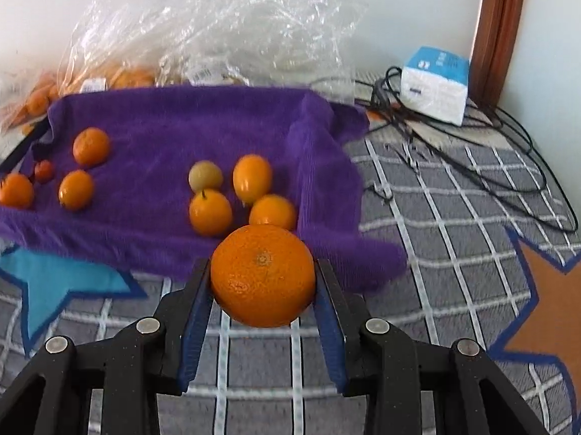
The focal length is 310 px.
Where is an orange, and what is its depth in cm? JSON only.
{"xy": [263, 269], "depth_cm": 10.1}
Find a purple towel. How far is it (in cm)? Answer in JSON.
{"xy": [140, 123], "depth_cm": 34.0}
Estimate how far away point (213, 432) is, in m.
0.128
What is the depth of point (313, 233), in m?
0.175
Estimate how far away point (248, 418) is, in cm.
13.5
